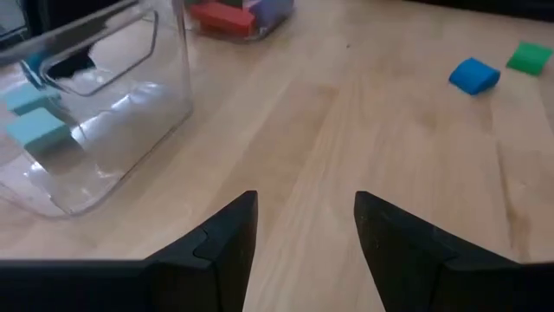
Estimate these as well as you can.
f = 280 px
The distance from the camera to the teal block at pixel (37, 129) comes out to 0.20 meters.
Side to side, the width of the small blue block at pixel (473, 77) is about 0.04 meters.
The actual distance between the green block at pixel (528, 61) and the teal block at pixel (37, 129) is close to 0.45 meters.
